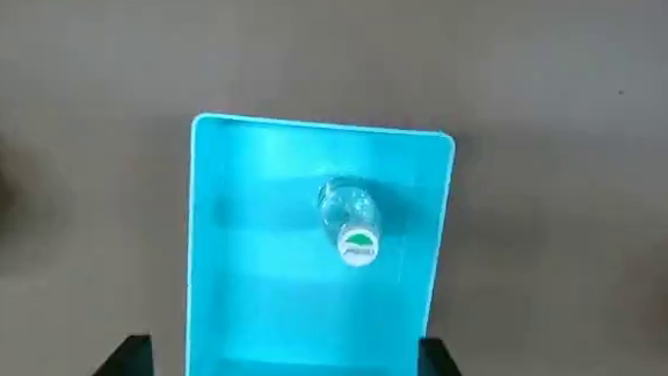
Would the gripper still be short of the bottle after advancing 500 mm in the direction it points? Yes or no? no
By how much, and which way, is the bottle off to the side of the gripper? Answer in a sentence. My estimate is 36 mm right.
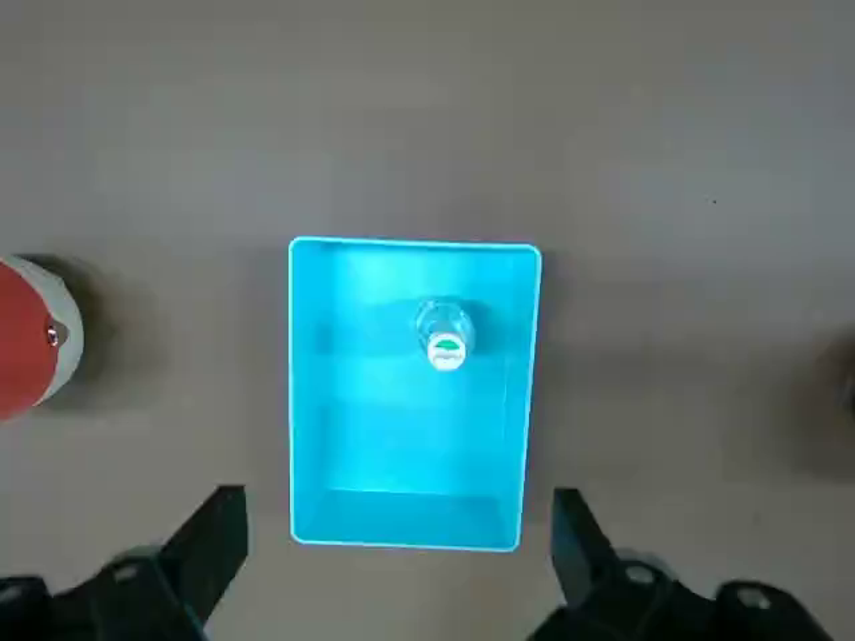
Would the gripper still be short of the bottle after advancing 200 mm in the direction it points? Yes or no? yes
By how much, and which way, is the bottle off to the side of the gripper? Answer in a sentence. My estimate is 15 mm right.
